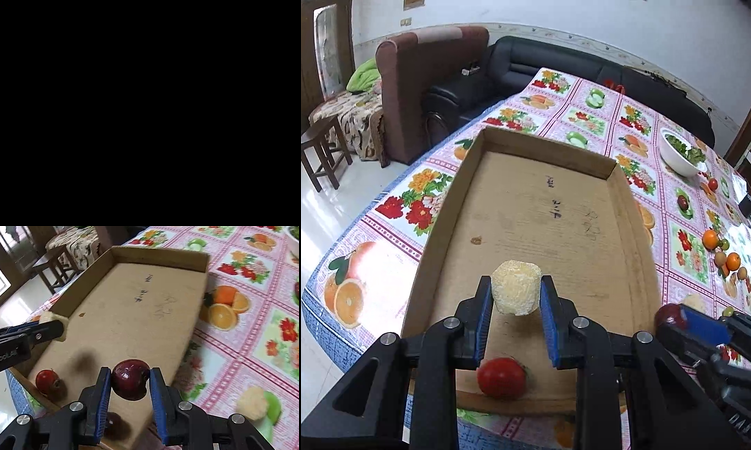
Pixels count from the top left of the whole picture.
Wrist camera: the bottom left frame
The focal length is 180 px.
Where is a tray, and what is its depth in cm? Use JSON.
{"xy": [139, 315], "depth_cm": 25.4}
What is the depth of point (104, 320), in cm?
26.7
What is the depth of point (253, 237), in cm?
31.4
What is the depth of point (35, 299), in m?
2.149
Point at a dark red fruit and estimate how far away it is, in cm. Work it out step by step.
Location: (131, 380)
Edges: (125, 400), (133, 358)
Size in pixels = sqrt((133 - 125)**2 + (400 - 358)**2) = 43 px
Physical size ~ 2.9 cm
Distance from the camera = focal length * physical size / size in pixels = 180 * 2.9 / 43 = 12.1 cm
